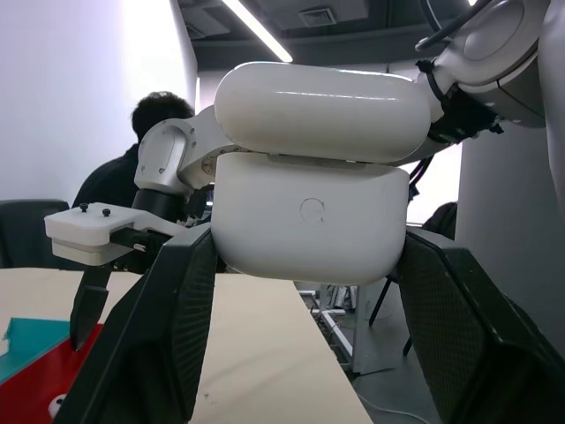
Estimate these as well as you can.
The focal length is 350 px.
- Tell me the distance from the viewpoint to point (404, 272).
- Around 0.095 meters.
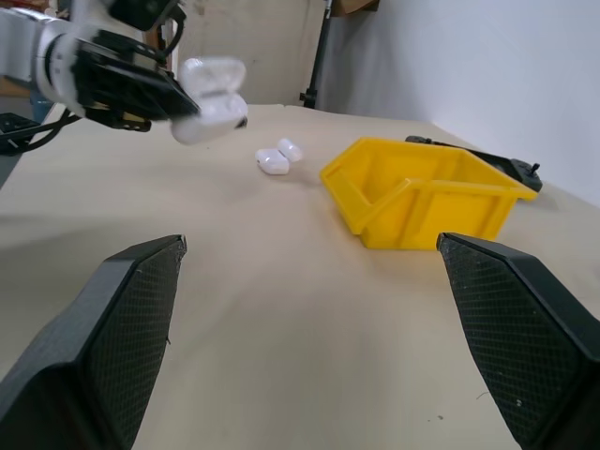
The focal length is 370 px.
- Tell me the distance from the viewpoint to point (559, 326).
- Around 0.060 meters.
